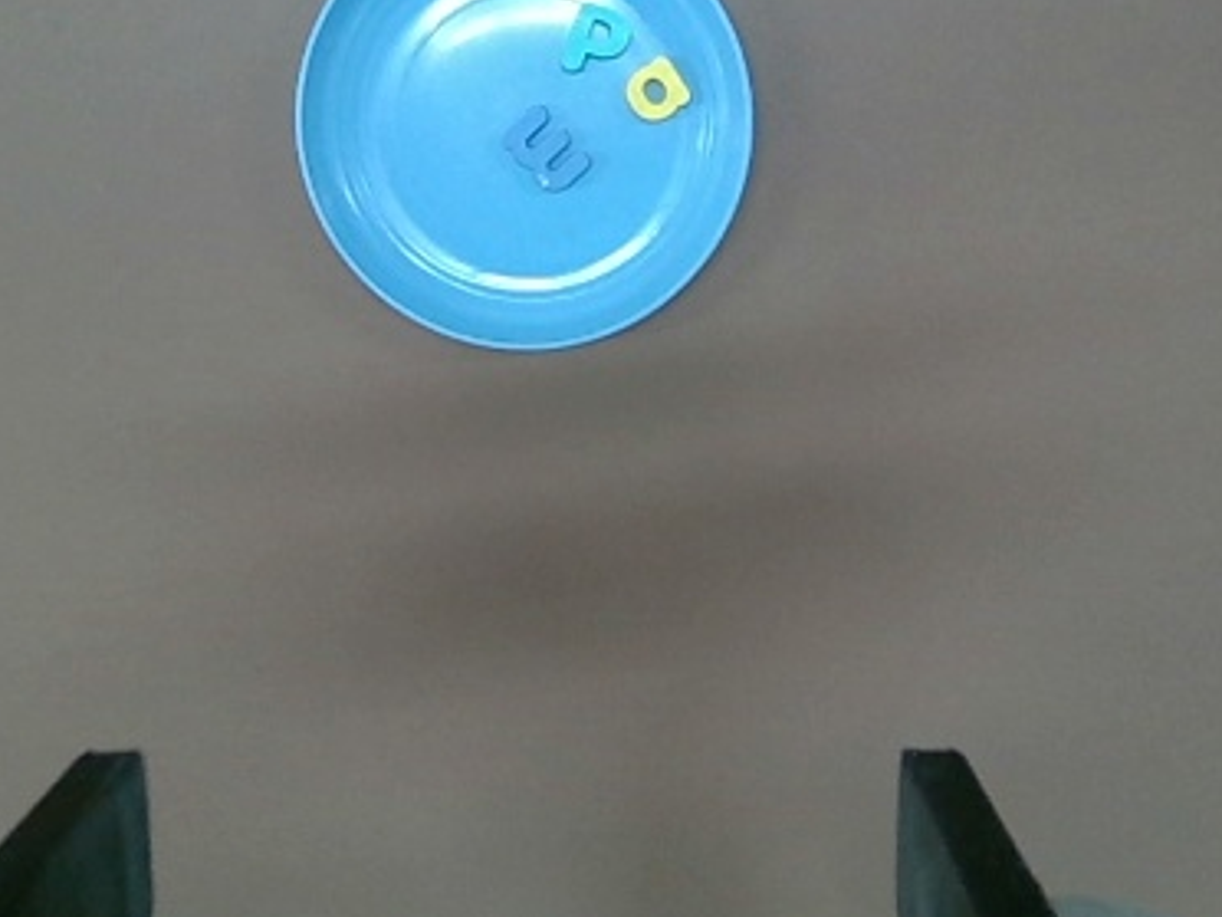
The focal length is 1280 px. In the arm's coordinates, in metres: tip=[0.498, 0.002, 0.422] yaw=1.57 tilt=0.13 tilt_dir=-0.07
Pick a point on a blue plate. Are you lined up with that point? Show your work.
Blue plate: pixel (520, 77)
Spot straight below the gripper: (593, 235)
Error right in the picture ~ -0.030 m
Error up in the picture ~ 0.071 m
Picture right, in the arm's axes = (cos(yaw), sin(yaw)) = (cos(1.57), sin(1.57)) = (0.001, 1.000)
Picture up, in the arm's axes = (-sin(yaw), cos(yaw)) = (-1.000, 0.001)
Move = error right * picture right + error up * picture up = -0.030 * (0.001, 1.000) + 0.071 * (-1.000, 0.001) = (-0.071, -0.030) m
Goal = tip + move = (0.498, 0.002) + (-0.071, -0.030) = (0.427, -0.028) m
Length of the move = sqrt((-0.071)**2 + (-0.030)**2) = 0.077 m
Lined up (within 0.02 m)? 0.077 >= 0.02, so no
